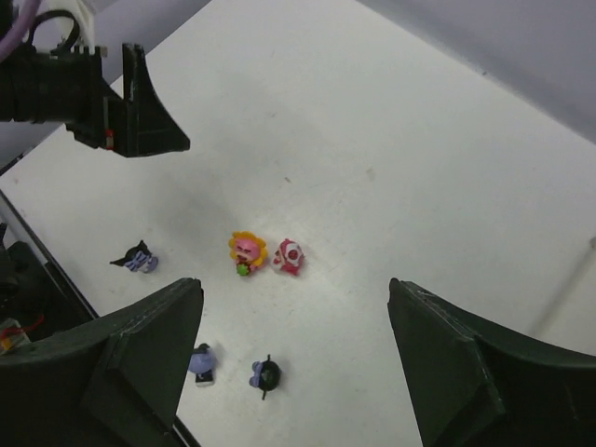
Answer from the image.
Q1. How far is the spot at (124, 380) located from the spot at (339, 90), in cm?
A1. about 60.9 centimetres

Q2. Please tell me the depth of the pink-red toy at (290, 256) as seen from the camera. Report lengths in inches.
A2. about 19.0 inches

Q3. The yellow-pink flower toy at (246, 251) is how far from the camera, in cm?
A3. about 49.6 centimetres

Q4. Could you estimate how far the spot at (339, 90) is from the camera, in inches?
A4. about 24.6 inches

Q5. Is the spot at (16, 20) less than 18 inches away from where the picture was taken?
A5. yes

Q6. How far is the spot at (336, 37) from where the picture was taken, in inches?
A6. about 26.1 inches

